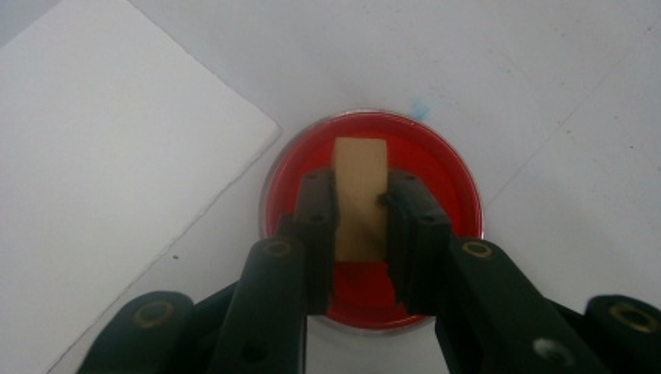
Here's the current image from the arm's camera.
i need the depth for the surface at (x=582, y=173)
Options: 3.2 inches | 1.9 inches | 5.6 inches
5.6 inches
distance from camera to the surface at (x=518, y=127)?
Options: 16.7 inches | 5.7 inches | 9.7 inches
5.7 inches
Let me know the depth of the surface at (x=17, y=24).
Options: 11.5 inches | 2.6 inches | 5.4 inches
5.4 inches
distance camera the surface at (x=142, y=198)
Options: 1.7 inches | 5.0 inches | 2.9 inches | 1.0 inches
5.0 inches
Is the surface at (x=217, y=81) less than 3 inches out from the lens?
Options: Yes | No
No
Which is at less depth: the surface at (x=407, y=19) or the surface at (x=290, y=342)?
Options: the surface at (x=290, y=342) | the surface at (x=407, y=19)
the surface at (x=290, y=342)
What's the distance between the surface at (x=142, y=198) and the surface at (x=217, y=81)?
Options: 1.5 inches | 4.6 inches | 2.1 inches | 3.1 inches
2.1 inches
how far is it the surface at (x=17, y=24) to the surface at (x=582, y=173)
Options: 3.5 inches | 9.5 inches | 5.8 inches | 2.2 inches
9.5 inches
